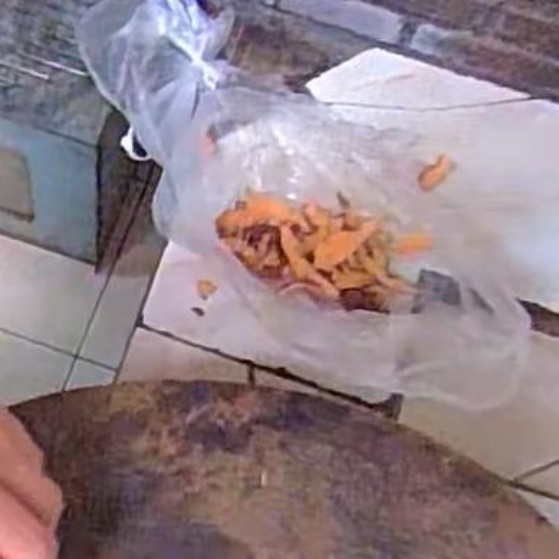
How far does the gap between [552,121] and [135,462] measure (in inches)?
12.94

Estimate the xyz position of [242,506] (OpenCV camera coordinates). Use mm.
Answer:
(-16, 90, 367)

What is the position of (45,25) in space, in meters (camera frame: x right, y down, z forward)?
(-0.276, -0.301, 1.007)

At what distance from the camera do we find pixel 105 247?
1.302 m

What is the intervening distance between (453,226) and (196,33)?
0.588 ft

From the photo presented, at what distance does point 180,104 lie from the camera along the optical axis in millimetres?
485

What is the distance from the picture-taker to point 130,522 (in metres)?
0.356

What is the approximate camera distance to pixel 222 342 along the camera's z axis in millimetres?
448

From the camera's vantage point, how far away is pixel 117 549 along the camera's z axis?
0.352 metres

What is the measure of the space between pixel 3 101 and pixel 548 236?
2.187 feet

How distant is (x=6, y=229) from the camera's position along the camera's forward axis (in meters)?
1.272

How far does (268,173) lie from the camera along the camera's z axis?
0.473m

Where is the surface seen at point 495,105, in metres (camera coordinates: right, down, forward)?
(0.125, -0.103, 0.540)

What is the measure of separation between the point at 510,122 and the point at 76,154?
602 millimetres

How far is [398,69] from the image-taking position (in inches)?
21.21

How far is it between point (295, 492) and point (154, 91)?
24.1 centimetres

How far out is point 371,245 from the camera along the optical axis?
1.554 ft
